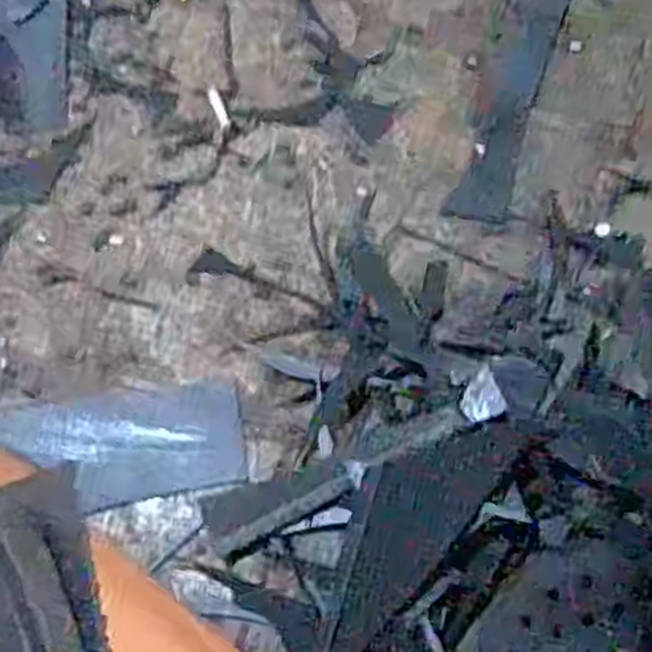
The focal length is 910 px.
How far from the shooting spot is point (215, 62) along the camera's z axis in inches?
31.56

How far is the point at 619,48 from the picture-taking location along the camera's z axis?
73.9 cm

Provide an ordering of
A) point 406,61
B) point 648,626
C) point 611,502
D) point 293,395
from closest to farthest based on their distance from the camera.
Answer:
point 648,626 < point 611,502 < point 293,395 < point 406,61

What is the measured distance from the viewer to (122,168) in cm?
76.6

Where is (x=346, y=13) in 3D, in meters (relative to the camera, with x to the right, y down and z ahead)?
(0.018, -0.272, 0.804)

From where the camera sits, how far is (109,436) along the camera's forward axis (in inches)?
25.18

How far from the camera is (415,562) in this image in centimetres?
55.5

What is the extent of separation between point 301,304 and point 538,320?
0.568 feet

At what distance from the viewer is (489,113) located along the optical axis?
2.412 feet

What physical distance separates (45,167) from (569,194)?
0.43m

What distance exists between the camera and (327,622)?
55.3cm

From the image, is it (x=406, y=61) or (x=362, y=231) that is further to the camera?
(x=406, y=61)

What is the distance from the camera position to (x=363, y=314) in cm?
66.0

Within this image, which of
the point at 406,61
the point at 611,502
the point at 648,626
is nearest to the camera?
the point at 648,626

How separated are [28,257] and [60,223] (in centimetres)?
3.8

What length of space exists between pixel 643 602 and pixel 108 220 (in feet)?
1.62

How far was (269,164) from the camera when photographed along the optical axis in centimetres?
74.7

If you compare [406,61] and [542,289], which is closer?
[542,289]

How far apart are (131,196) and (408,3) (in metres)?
0.29

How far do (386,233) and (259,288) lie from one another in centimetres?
10.5

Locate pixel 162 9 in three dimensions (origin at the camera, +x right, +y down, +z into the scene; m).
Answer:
(-0.146, -0.282, 0.833)

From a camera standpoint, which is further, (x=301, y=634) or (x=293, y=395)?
(x=293, y=395)

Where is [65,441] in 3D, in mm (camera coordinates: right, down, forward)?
(-180, 80, 638)
